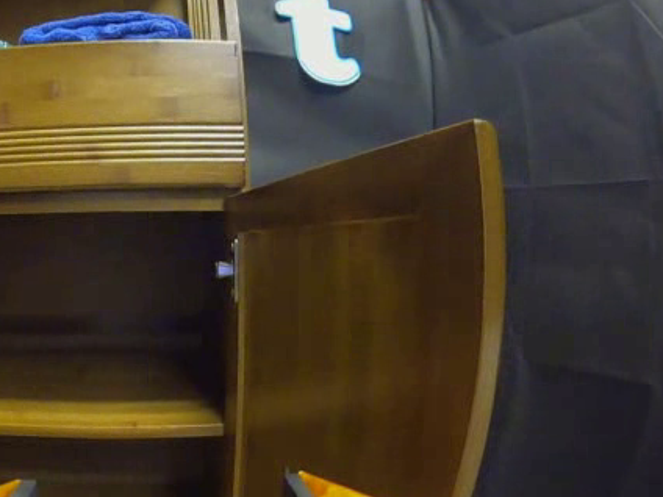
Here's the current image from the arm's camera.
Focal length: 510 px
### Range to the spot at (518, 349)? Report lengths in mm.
About 991mm from the camera.

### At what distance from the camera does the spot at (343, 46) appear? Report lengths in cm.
I'd say 110.8cm.

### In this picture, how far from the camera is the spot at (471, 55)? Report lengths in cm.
About 112.9cm.

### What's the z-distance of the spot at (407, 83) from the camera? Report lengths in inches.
It's about 46.8in away.

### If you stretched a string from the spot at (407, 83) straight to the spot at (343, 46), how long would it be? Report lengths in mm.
192mm

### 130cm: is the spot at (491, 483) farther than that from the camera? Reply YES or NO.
NO

